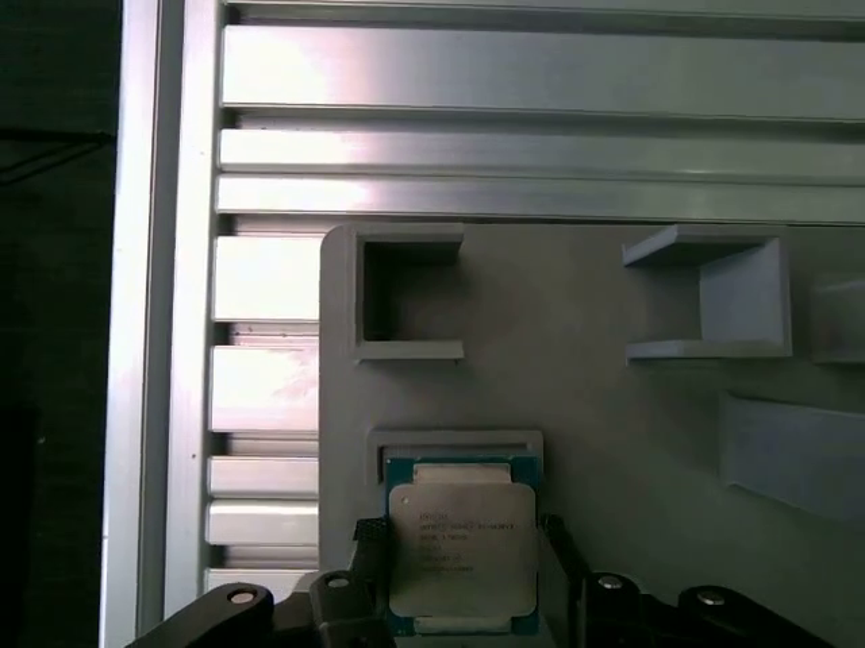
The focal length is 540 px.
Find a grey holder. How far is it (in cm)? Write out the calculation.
Position in the image: (739, 262)
Edge pixels: (705, 226), (709, 357)
Apparent size = √((709 − 705)² + (357 − 226)²) = 131 px
True size ≈ 3.7 cm
Distance from the camera = focal length × true size / apparent size = 540 × 3.7 / 131 = 15.3 cm
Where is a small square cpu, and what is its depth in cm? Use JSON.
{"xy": [464, 513], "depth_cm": 15.2}
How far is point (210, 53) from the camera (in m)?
0.20
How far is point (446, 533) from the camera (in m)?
0.15
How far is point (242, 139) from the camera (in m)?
0.20
